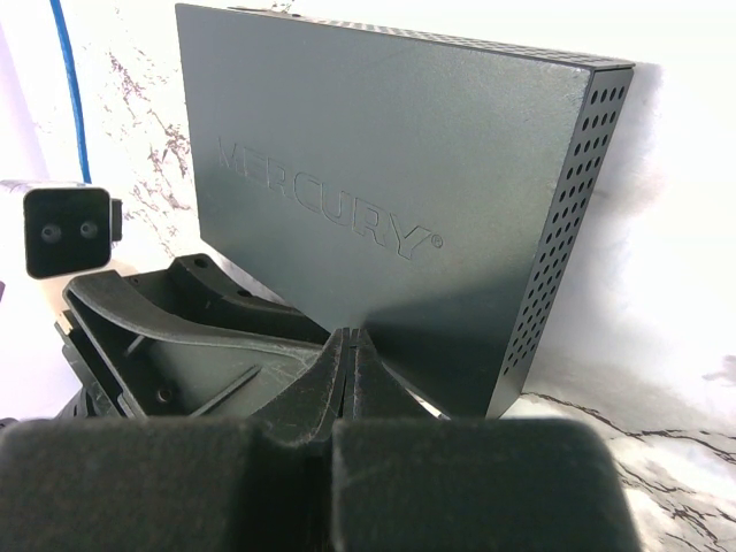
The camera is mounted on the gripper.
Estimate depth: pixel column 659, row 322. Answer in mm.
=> Around 109 mm
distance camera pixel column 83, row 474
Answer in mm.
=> Around 31 mm
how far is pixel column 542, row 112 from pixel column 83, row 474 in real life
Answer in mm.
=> Around 89 mm
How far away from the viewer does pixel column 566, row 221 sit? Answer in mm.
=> Around 102 mm
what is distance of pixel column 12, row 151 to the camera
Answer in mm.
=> Around 500 mm
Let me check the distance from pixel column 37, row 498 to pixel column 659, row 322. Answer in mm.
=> Around 122 mm
